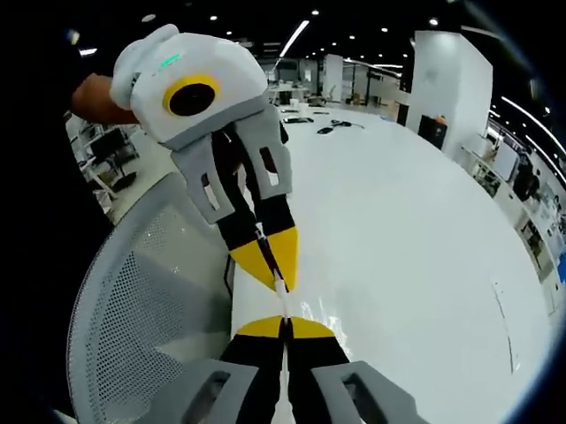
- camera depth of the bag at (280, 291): 14.0 cm.
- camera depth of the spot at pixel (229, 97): 8.2 cm.
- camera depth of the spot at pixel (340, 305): 24.4 cm.
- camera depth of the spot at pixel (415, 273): 27.3 cm.
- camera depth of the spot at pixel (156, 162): 260.3 cm.
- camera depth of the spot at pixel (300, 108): 107.0 cm.
